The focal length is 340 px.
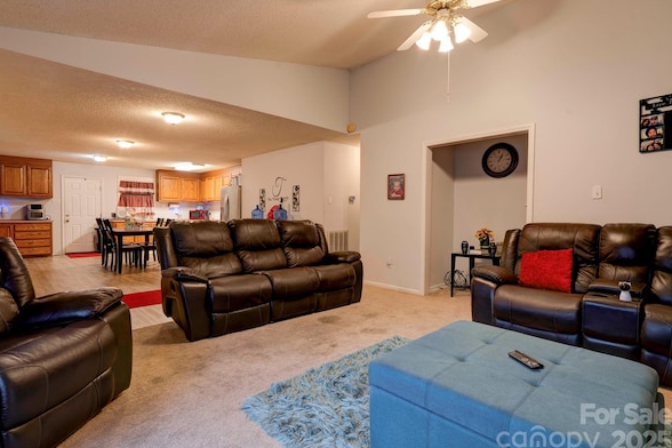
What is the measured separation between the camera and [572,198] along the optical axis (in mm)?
3448

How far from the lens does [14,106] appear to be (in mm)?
4257

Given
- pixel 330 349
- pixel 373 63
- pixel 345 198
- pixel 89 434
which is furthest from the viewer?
pixel 345 198

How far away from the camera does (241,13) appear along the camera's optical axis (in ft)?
10.6

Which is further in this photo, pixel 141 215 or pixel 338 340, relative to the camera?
pixel 141 215

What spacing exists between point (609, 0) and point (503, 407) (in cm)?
388

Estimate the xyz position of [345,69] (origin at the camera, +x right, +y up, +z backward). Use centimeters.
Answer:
(15, 245, -546)

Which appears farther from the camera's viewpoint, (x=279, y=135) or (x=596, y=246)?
(x=279, y=135)

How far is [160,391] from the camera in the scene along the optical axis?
206 cm

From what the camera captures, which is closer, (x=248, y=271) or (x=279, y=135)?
(x=248, y=271)

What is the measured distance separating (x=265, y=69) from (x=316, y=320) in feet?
10.9

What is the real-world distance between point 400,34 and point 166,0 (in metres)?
2.63

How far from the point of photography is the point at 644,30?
3017mm

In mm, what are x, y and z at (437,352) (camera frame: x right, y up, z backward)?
(455, -579, -1543)

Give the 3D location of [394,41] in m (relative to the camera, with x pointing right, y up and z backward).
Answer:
(0.76, 2.34, -4.44)

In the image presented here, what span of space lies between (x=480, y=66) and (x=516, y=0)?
0.69 meters

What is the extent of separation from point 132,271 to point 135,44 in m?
4.11

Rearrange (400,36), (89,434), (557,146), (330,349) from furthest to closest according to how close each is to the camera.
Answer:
(400,36)
(557,146)
(330,349)
(89,434)

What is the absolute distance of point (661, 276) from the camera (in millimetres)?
2596

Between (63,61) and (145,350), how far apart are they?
8.96 feet

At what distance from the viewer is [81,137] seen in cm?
594

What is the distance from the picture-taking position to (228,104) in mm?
4242

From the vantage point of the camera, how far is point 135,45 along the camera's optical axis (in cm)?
355
